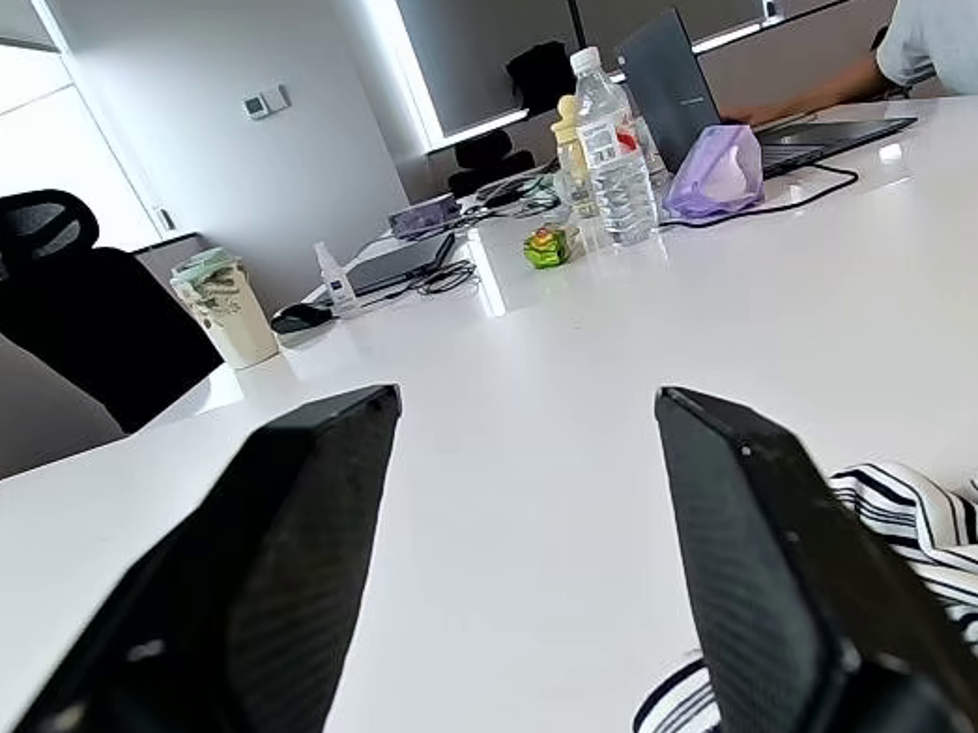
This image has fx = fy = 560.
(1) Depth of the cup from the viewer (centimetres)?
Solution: 73.2 cm
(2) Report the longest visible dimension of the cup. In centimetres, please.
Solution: 15.7 cm
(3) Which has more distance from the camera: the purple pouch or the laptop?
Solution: The laptop
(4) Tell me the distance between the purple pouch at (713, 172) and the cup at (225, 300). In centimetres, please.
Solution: 63.3 cm
